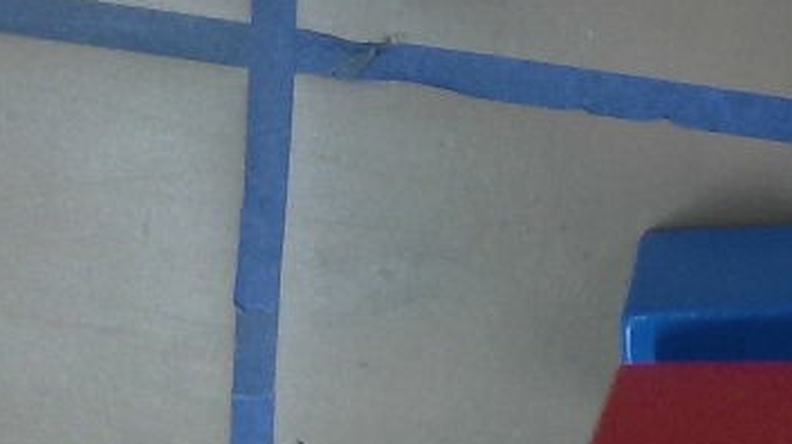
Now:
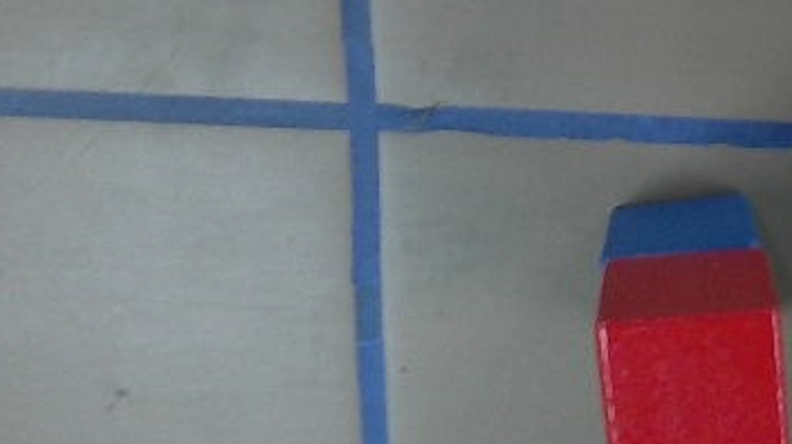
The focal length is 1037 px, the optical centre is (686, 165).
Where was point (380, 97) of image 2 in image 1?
[301, 19]
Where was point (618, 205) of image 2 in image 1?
[655, 225]
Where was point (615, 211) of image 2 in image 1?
[650, 235]
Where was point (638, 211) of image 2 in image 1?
[685, 239]
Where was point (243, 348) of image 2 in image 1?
[62, 387]
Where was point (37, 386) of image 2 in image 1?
out of view
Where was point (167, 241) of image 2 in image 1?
out of view
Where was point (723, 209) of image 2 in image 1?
out of view
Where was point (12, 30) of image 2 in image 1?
out of view
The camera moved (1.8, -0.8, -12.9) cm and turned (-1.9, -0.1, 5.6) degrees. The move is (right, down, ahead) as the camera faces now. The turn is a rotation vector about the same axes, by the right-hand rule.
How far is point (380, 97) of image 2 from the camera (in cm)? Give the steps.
Same point in image 1: (301, 19)
Lens distortion: small
With the camera's turn undone = (301, 19) rotated by (1.9, 0.1, -5.6) degrees = (287, 22)
Parallax in x = 287 − 380 = -93 px
Pixels from centre = 287 − 686 = -399 px
Depth = (focal length × move right − pixels from centre × move ahead) ÷ parallax = (1037 × 1.8 − (-399) × (-12.9)) ÷ (-93) = (1866.6 − 5147.1) ÷ (-93) = -3280.5 ÷ (-93) = 35.3 cm
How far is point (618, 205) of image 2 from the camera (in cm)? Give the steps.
Same point in image 1: (655, 225)
Lens distortion: small
With the camera's turn undone = (655, 225) rotated by (1.9, 0.1, -5.6) degrees = (661, 193)
Parallax in x = 661 − 618 = 43 px
Pixels from centre = 661 − 686 = -25 px
Depth = (focal length × move right − pixels from centre × move ahead) ÷ parallax = (1037 × 1.8 − (-25) × (-12.9)) ÷ 43 = (1866.6 − 322.5) ÷ 43 = 1544.1 ÷ 43 = 35.9 cm
